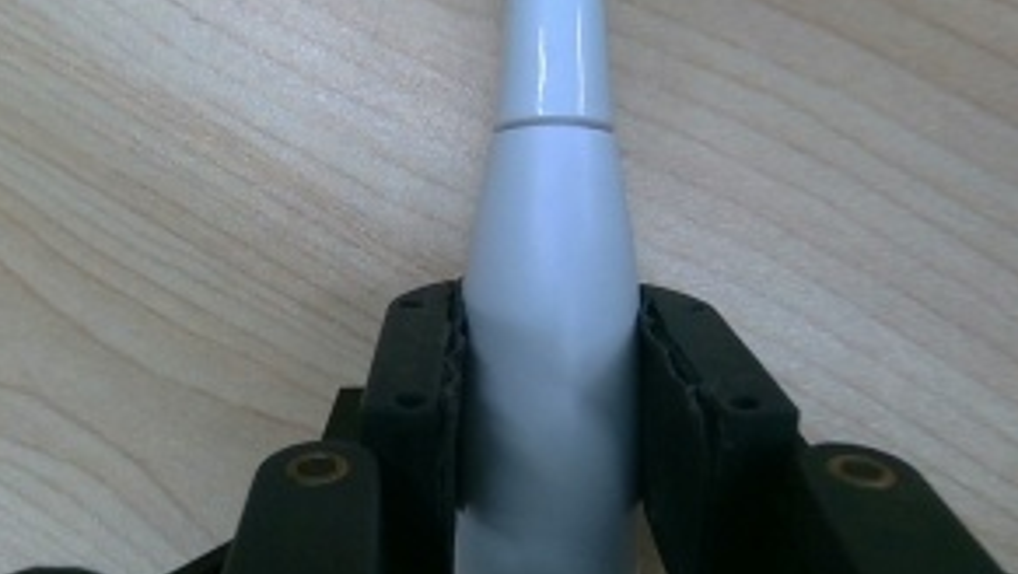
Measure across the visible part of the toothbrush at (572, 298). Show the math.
Physical span ≈ 2.0 cm
Edges: (465, 295), (636, 301)
Span in pixels = √((636 - 465)² + (301 - 295)²) = 171 px
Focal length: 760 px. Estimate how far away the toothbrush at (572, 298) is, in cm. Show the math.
Distance from the camera = focal length · physical span / span in pixels = 760 · 2.0 / 171 = 8.9 cm
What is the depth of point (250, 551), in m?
0.059
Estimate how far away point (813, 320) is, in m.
0.114
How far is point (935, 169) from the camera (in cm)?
11.4
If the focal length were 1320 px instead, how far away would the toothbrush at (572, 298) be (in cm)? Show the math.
Distance from the camera = focal length · physical span / span in pixels = 1320 · 2.0 / 171 = 15.4 cm
